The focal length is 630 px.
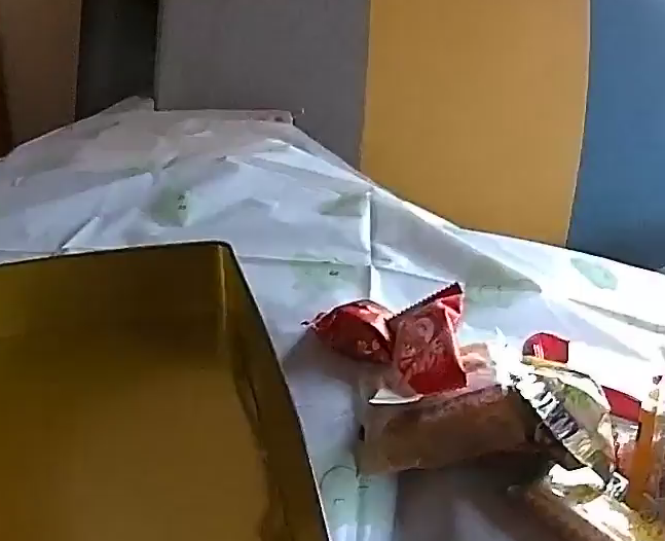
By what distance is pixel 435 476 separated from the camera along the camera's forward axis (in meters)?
0.288

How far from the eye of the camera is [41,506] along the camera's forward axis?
0.807 ft

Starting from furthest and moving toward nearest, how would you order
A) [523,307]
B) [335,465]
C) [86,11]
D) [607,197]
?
[86,11]
[607,197]
[523,307]
[335,465]

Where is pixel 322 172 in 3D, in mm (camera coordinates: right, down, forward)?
(-8, -101, 646)

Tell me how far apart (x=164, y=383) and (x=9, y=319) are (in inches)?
4.70

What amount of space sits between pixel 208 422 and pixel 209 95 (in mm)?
874

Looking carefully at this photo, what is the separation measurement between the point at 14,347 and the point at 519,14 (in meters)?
0.952

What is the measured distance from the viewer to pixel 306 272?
18.10 inches

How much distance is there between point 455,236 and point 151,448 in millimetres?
324

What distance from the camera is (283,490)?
10.28 inches

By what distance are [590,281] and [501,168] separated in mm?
565

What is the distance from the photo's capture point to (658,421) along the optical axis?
274 millimetres

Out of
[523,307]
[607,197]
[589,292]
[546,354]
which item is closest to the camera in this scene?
[546,354]

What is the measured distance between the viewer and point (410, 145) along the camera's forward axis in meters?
1.054

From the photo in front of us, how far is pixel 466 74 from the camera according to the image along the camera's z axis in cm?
101.6

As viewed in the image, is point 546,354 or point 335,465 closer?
point 335,465

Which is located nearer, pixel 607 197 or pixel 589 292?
pixel 589 292

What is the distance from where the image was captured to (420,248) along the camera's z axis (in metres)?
0.508

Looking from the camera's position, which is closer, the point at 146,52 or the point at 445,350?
the point at 445,350

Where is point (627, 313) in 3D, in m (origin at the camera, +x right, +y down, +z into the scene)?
(0.241, 0.021, 0.475)

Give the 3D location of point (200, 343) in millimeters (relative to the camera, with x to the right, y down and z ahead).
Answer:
(-79, 43, 373)

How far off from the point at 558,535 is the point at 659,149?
3.096 feet

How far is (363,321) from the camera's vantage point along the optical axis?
35.7cm
